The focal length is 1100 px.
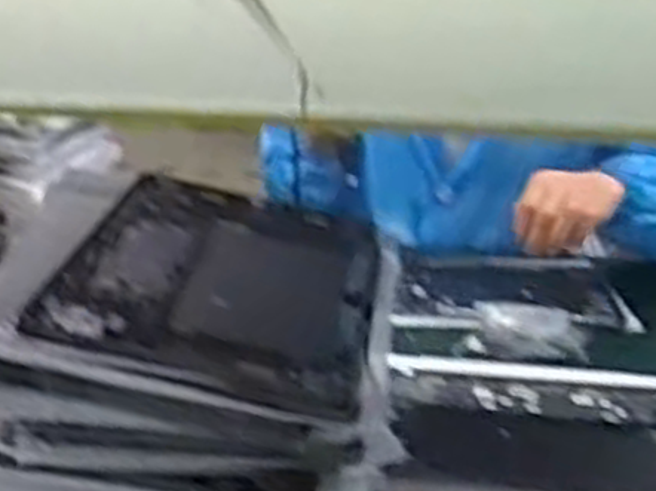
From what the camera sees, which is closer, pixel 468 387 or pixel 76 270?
pixel 76 270

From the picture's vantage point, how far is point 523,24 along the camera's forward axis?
25.0 cm

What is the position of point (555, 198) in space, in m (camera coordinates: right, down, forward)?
(0.214, -0.044, 1.065)

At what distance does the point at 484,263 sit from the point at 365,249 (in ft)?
1.783

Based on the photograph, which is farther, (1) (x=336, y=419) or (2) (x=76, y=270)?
(2) (x=76, y=270)

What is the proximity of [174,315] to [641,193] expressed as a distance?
73.3 cm

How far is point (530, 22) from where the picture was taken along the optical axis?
25.0 cm

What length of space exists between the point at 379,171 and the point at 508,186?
0.155 m

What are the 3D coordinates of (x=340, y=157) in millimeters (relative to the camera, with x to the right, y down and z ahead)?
(14, -103, 1303)

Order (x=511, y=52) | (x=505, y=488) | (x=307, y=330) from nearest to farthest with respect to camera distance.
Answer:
1. (x=511, y=52)
2. (x=307, y=330)
3. (x=505, y=488)

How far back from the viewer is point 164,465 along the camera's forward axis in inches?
21.23

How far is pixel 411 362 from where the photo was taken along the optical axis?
924 mm

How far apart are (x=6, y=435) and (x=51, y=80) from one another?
326mm

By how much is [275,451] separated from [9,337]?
14.0cm

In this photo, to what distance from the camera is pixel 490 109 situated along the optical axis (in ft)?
0.837

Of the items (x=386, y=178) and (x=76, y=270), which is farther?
(x=386, y=178)

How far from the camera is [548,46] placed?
25.0 cm

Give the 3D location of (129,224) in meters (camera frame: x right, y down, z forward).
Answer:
(-0.124, -0.013, 0.677)

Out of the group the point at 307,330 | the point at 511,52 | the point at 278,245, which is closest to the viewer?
the point at 511,52

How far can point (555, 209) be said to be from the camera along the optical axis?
1.061 metres

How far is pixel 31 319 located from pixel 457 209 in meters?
0.878

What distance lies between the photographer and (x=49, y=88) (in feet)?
0.827

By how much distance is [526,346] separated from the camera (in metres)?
1.049
